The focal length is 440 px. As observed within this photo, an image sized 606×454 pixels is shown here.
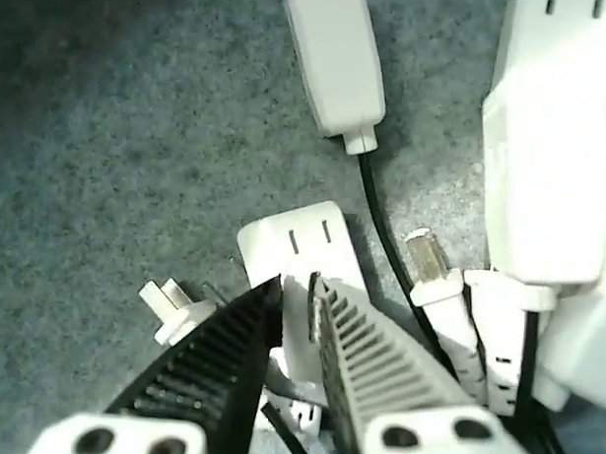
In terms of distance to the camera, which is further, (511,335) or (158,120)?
(158,120)

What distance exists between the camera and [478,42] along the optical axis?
12.0cm

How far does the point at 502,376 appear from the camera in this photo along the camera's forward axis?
11.6cm

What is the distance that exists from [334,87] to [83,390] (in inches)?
4.81

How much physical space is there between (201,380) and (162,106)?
83mm

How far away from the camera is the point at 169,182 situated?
13.5 centimetres

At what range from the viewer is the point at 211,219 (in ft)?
0.44

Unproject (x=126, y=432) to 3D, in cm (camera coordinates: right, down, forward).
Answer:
(-2.9, 3.3, 7.3)

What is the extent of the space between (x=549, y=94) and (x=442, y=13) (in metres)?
0.04

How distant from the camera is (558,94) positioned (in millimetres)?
96

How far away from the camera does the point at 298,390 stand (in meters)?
0.13

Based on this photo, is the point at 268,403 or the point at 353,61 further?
the point at 268,403

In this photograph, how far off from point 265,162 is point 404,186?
4.1cm

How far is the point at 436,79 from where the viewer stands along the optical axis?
4.82 inches

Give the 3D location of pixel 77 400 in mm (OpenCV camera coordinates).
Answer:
(-73, 56, 145)

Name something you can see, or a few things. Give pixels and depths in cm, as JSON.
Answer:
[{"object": "white outlet socket", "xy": [294, 234], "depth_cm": 12.2}, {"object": "two-prong plug", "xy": [174, 307], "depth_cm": 13.3}, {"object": "big white block", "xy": [549, 140], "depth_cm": 9.6}]

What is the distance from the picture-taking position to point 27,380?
0.15 meters
